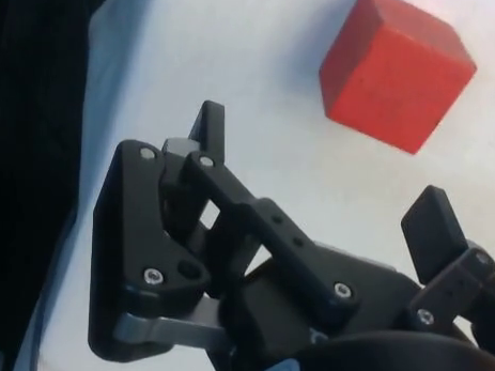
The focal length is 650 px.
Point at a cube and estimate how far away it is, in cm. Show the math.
Pixel: (399, 66)
Edges: (364, 131), (427, 13)
Size in the image = sqrt((427 - 364)^2 + (131 - 13)^2) = 134 px
Physical size: about 6.5 cm
Distance = focal length * physical size / size in the image = 650 * 6.5 / 134 = 31.5 cm
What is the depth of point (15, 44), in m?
1.105
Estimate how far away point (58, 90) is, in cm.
116.3
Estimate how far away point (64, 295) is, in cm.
45.6
